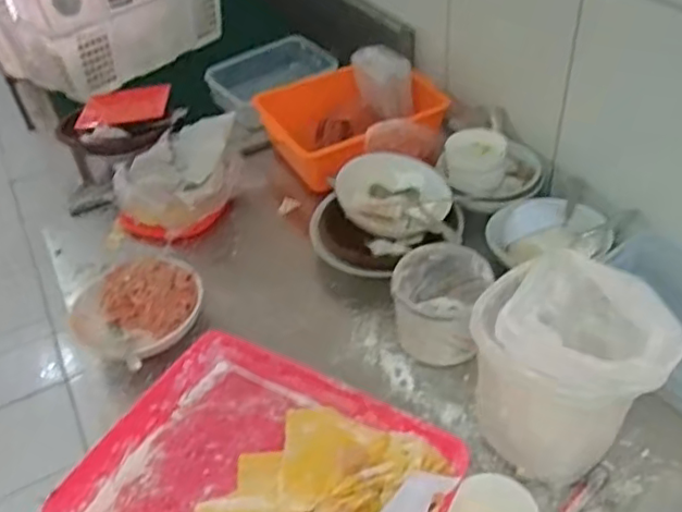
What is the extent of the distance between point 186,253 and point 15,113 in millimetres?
1997

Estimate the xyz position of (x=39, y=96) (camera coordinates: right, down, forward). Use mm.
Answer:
(-657, -348, 1439)

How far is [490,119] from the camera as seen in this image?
3.481 feet

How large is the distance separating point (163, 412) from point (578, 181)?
673mm

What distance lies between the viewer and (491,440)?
2.282 feet

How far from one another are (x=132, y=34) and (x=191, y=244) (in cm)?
62.3

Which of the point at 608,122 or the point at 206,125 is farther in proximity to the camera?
the point at 206,125

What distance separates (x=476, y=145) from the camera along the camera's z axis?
0.993m

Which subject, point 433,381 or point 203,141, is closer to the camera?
point 433,381

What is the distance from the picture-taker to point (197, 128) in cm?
113.3

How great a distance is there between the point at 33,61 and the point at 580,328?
1.331m

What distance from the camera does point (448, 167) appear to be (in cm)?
99.9

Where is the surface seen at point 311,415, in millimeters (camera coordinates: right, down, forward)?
(-34, 185, 748)

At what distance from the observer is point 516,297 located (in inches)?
24.68

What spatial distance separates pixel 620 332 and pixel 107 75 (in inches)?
47.36

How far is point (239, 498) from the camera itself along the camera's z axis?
0.695 metres

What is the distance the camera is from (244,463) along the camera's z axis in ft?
2.389

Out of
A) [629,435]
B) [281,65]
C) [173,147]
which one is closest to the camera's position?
[629,435]

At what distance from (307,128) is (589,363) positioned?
744mm

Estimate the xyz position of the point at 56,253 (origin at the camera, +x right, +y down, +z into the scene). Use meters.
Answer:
(-0.453, -0.004, 1.050)

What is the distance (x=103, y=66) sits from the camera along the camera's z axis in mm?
1388

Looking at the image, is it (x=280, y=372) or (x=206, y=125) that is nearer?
(x=280, y=372)

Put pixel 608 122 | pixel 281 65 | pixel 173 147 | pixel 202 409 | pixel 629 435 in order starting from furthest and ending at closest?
1. pixel 281 65
2. pixel 173 147
3. pixel 608 122
4. pixel 202 409
5. pixel 629 435
